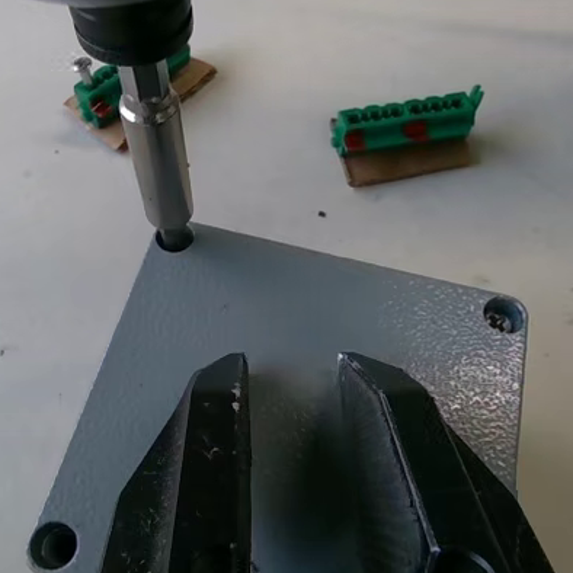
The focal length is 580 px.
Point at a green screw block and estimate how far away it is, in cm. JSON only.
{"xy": [445, 117], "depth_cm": 18.4}
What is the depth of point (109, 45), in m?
0.073
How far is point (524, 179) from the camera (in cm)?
19.3
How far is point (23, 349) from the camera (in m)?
0.166
